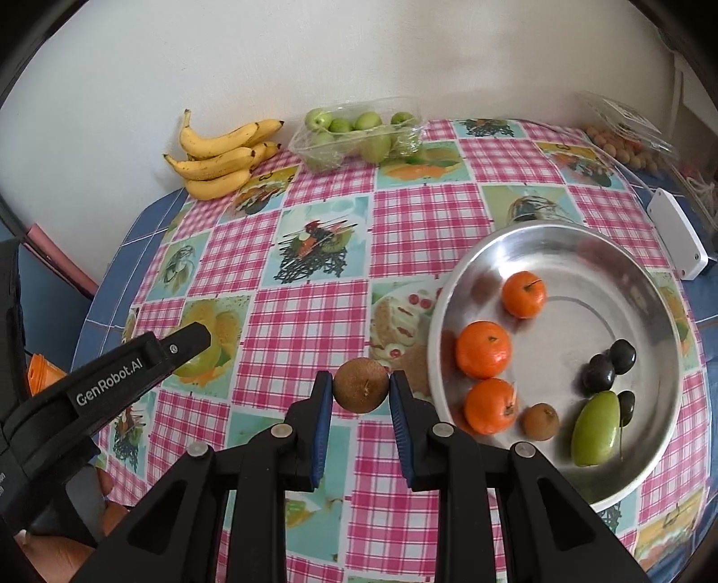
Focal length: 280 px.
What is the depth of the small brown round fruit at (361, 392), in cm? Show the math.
True size ≈ 2.5 cm
Edge pixels: (361, 357), (361, 413)
Size in pixels = 413 − 357 = 56 px
Depth = focal length × true size / size in pixels = 280 × 2.5 / 56 = 12.5 cm
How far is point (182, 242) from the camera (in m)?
0.390
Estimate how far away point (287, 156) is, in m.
0.431
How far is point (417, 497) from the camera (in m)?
0.157
